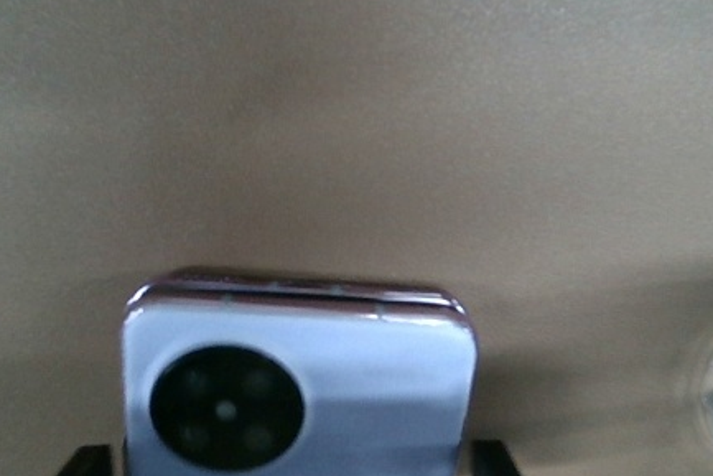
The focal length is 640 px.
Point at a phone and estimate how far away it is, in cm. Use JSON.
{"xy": [295, 404], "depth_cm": 12.8}
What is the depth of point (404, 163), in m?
0.131
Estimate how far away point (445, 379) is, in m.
0.129
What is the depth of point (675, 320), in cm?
14.6
